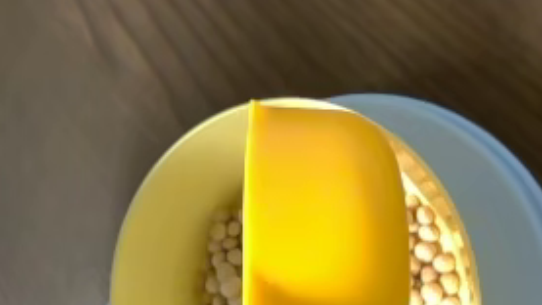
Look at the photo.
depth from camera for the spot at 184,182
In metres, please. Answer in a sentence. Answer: The camera is separated from the spot at 184,182 by 0.218 m.
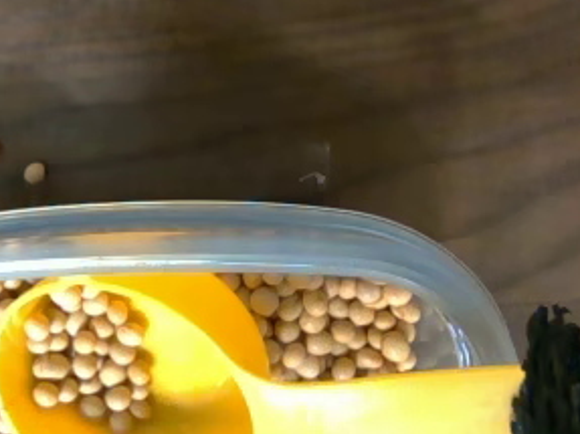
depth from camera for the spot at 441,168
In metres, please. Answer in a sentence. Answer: The camera is separated from the spot at 441,168 by 0.208 m.
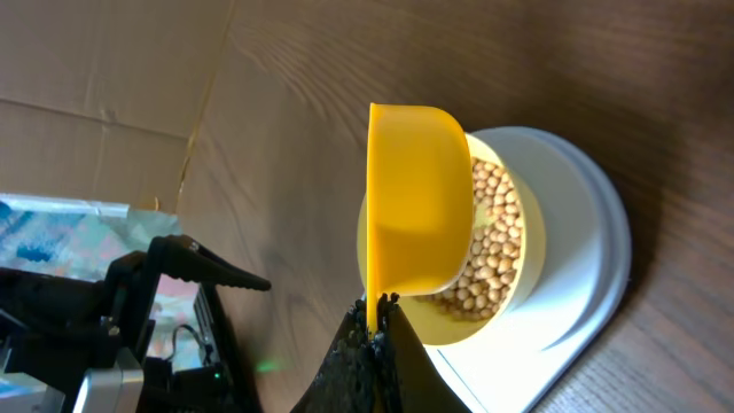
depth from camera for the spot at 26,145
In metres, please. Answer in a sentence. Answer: The camera is separated from the spot at 26,145 by 0.743 m.
